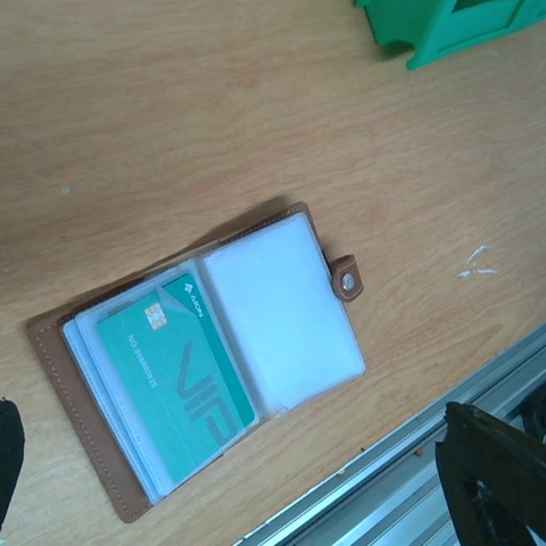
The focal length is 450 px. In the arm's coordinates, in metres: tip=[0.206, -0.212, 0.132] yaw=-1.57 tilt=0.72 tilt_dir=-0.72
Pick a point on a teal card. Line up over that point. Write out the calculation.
Teal card: at (182, 381)
Going straight down, the gripper lands at: (100, 360)
Error right in the image ≈ 0.039 m
Error up in the image ≈ -0.013 m
Image right, in the arm's axes = (cos(yaw), sin(yaw)) = (cos(-1.57), sin(-1.57)) = (0.001, -1.000)
Image up, in the arm's axes = (-sin(yaw), cos(yaw)) = (1.000, 0.001)
Move = error right × image right + error up × image up = 0.039 × (0.001, -1.000) + (-0.013) × (1.000, 0.001) = (-0.013, -0.039) m
New position = tip + move = (0.206, -0.212) + (-0.013, -0.039) = (0.193, -0.251) m
Length of the move = √((-0.013)² + (-0.039)²) = 0.041 m
Lined up before moving (within 0.02 m)? 0.041 ≥ 0.02, so no
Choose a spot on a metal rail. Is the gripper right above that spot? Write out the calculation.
Metal rail: at (503, 364)
Going straight down, the gripper lands at: (100, 360)
Error right in the image ≈ 0.327 m
Error up in the image ≈ -0.025 m
Image right, in the arm's axes = (cos(yaw), sin(yaw)) = (cos(-1.57), sin(-1.57)) = (0.001, -1.000)
Image up, in the arm's axes = (-sin(yaw), cos(yaw)) = (1.000, 0.001)
Move = error right × image right + error up × image up = 0.327 × (0.001, -1.000) + (-0.025) × (1.000, 0.001) = (-0.025, -0.327) m
New position = tip + move = (0.206, -0.212) + (-0.025, -0.327) = (0.181, -0.539) m
Length of the move = √((-0.025)² + (-0.327)²) = 0.328 m
Lined up (within 0.02 m)? 0.328 ≥ 0.02, so no
